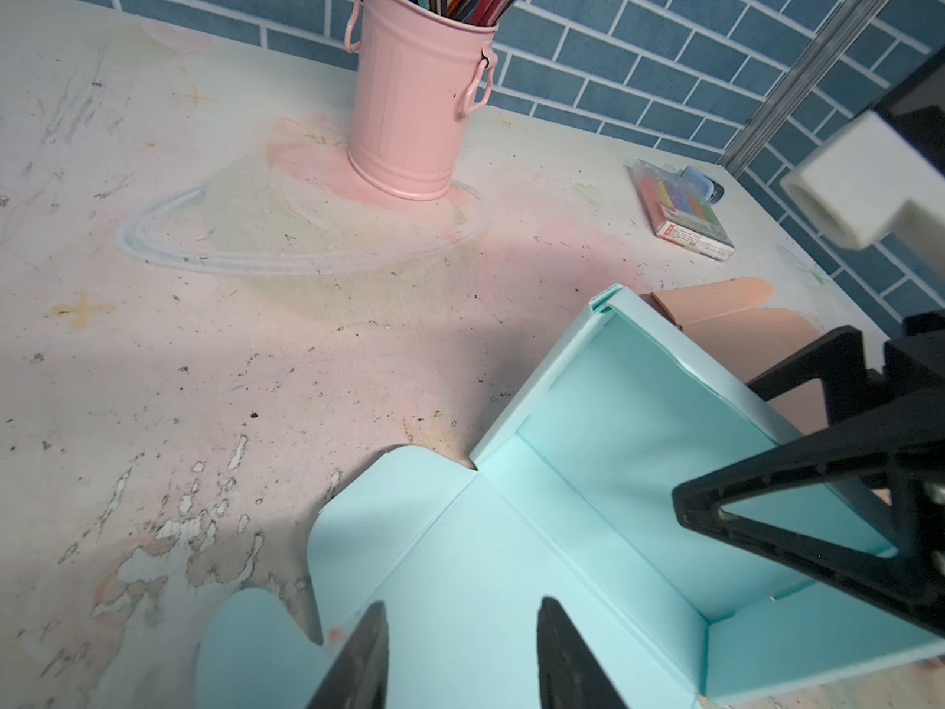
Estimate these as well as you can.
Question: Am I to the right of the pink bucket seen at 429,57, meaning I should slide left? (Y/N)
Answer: Y.

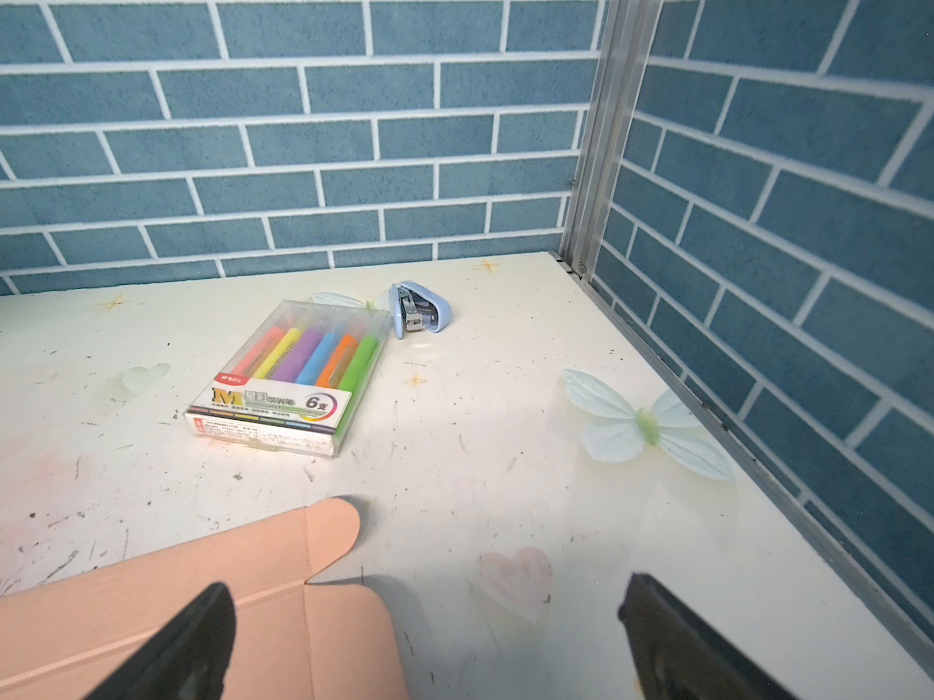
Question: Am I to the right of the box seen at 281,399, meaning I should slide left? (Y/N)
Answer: Y.

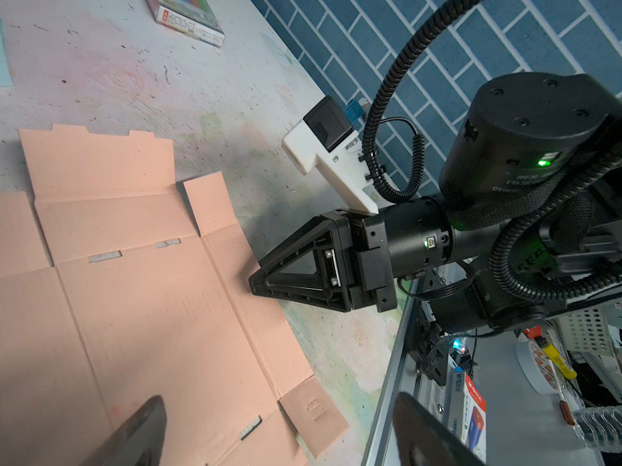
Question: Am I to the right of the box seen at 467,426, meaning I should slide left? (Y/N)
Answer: N.

